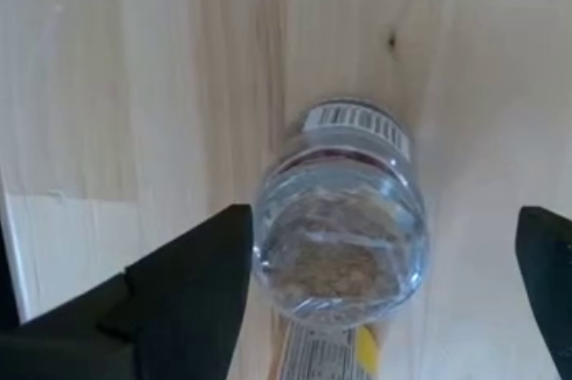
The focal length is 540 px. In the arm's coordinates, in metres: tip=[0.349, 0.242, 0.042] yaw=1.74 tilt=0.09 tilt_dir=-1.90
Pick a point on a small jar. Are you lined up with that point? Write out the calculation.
Small jar: at (339, 213)
Where the gripper would land: (391, 222)
Offset right in the picture ≈ -0.011 m
Offset up in the picture ≈ 0.001 m
Picture right, in the arm's axes = (cos(yaw), sin(yaw)) = (cos(1.74), sin(1.74)) = (-0.168, 0.986)
Picture up, in the arm's axes = (-sin(yaw), cos(yaw)) = (-0.986, -0.168)
Move = offset right · picture right + offset up · picture up = -0.011 · (-0.168, 0.986) + 0.001 · (-0.986, -0.168) = (0.001, -0.011) m
New position = tip + move = (0.349, 0.242) + (0.001, -0.011) = (0.350, 0.231) m
Distance to move = √(0.001² + (-0.011)²) = 0.011 m
Lined up (within 0.02 m)? 0.011 < 0.02, so yes
